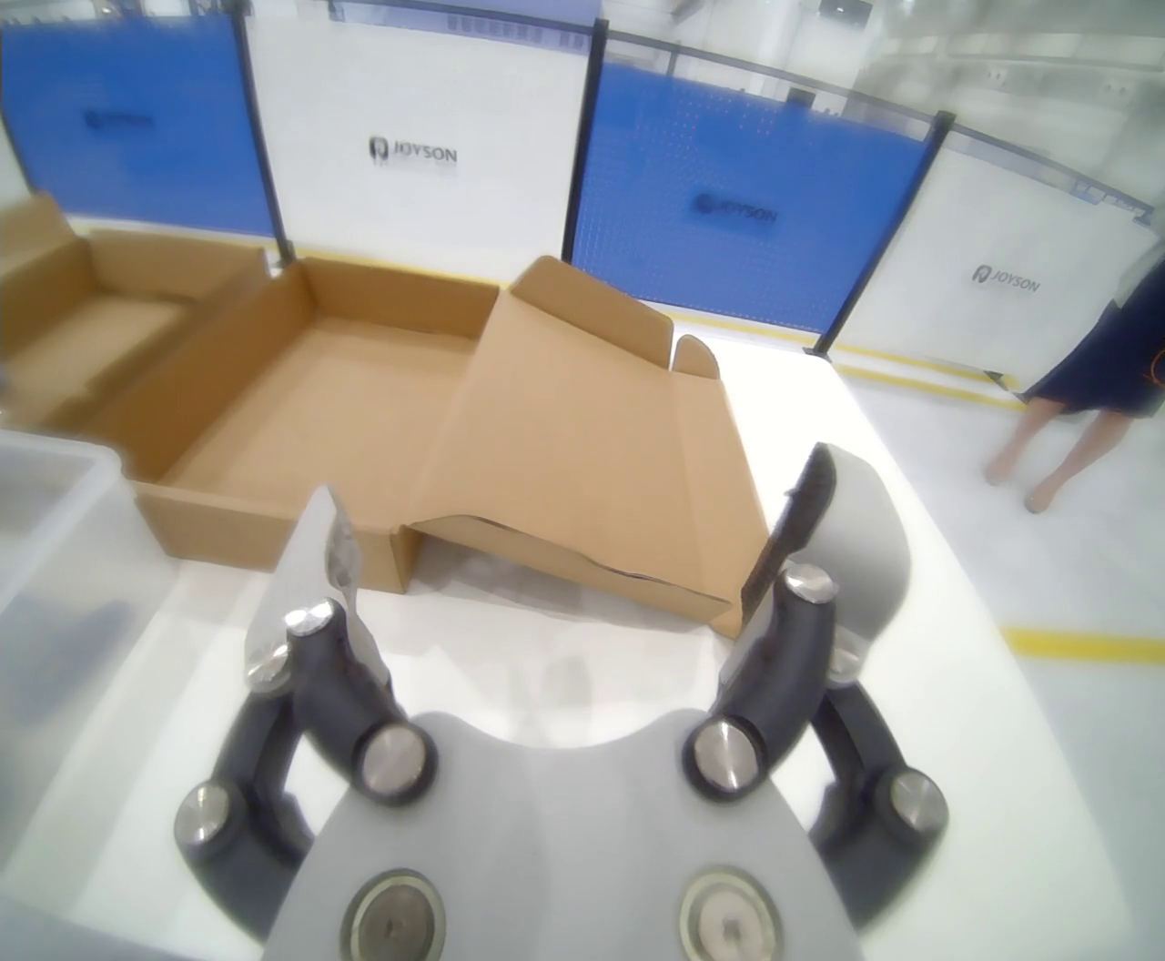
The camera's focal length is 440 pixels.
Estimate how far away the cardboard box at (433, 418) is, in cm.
35.4
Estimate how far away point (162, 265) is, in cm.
44.6
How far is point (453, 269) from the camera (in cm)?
232.9
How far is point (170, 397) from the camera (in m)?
0.314
